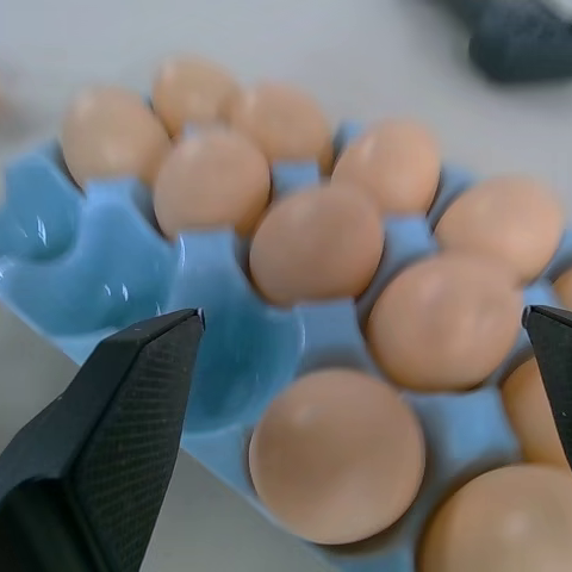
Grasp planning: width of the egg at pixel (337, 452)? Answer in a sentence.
The true width of the egg at pixel (337, 452) is 4.0 cm.
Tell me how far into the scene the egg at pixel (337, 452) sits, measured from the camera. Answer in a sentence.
The distance from the camera to the egg at pixel (337, 452) is 10.3 cm.
